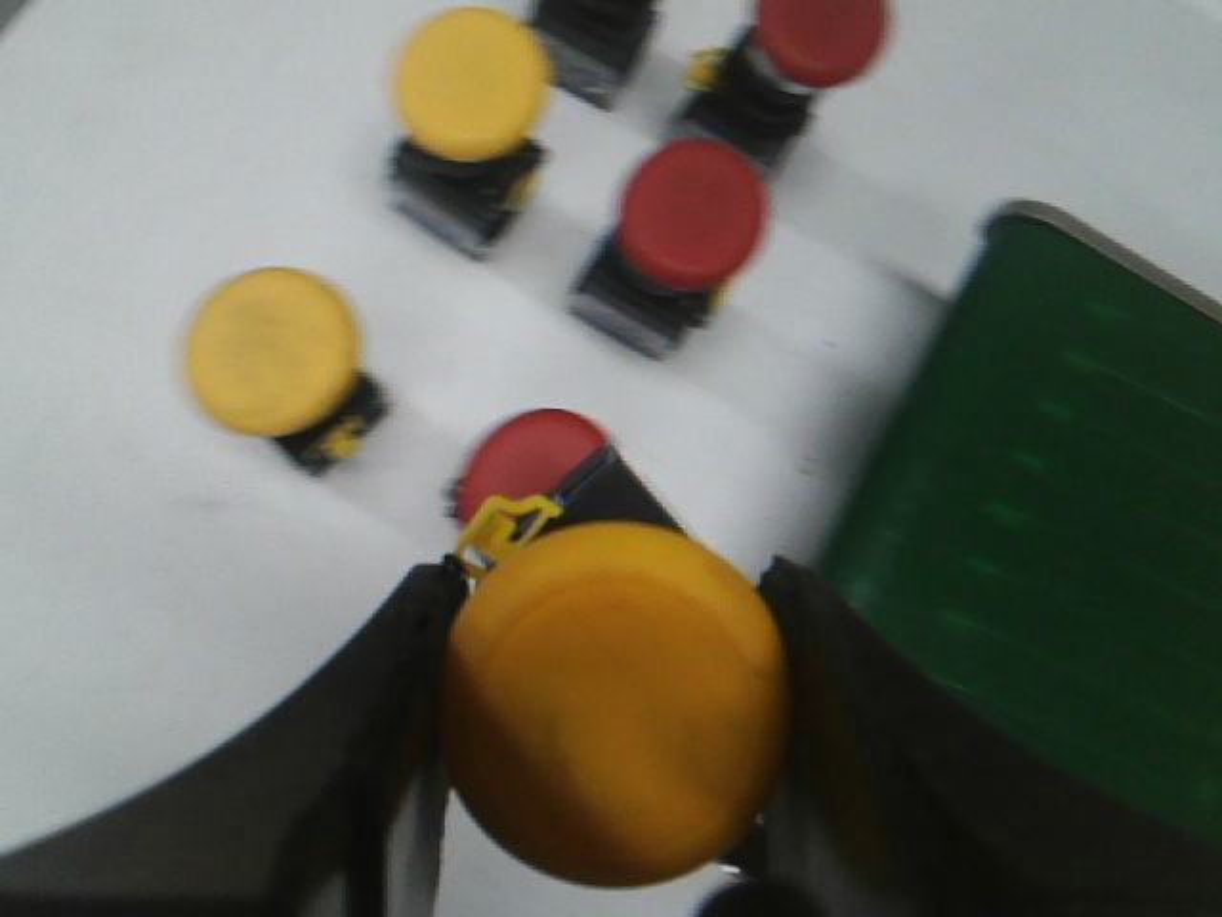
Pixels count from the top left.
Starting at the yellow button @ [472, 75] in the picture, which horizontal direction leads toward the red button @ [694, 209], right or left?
right
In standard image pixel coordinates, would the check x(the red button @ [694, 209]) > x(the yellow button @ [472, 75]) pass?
yes
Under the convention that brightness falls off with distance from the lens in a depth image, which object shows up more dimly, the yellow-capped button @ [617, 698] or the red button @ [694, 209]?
the red button
